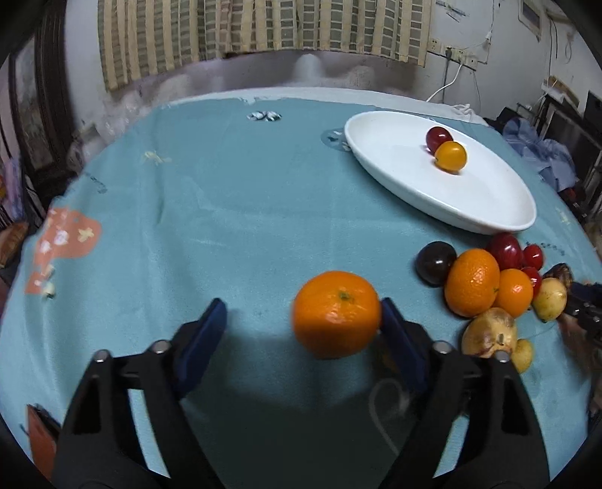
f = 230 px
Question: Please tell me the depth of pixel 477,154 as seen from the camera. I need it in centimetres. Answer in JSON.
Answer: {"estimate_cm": 26.2}

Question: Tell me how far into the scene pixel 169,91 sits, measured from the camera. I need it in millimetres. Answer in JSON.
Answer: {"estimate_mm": 795}

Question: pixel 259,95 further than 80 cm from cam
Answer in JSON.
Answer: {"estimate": false}

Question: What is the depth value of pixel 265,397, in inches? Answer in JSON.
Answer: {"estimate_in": 3.8}

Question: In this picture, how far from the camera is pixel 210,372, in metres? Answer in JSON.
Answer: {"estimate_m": 0.103}

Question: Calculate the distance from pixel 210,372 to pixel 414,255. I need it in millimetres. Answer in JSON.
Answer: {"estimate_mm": 157}

